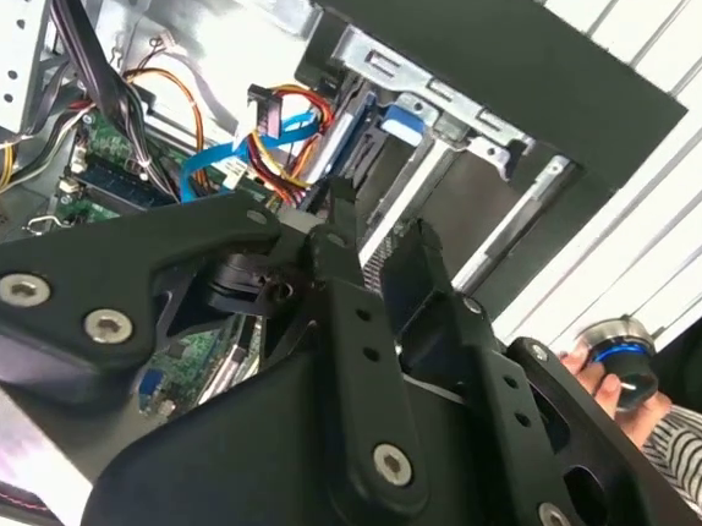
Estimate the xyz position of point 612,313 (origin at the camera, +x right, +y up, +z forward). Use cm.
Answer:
(23.8, -4.6, 44.4)

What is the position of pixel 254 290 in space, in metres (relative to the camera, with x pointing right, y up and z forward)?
(-0.021, -0.006, 0.104)

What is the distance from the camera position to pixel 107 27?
0.265 m

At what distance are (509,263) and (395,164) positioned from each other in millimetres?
64

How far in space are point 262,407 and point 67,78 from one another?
30.3cm

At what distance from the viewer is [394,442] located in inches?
2.62

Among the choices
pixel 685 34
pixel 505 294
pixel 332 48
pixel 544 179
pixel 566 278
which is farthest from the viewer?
pixel 566 278

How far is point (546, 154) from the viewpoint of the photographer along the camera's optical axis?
0.187m

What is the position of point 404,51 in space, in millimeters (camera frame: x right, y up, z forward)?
(18, 72, 164)

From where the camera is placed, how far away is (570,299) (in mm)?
436

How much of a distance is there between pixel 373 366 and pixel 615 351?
0.427 m

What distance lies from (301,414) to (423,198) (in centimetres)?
31.8

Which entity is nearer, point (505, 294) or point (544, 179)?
point (544, 179)

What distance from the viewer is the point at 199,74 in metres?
0.332

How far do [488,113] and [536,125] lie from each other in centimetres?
1.8

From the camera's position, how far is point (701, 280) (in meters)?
0.423

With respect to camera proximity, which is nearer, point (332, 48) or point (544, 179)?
point (332, 48)

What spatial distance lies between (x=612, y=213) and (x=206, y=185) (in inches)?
12.34

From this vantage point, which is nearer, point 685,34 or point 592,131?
point 592,131

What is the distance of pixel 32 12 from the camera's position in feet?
0.555

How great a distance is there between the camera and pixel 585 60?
0.537 ft

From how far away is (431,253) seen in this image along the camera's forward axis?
0.457 ft

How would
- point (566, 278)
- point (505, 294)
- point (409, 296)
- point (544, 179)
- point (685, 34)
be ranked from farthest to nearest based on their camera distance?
point (566, 278) > point (685, 34) > point (505, 294) > point (544, 179) > point (409, 296)
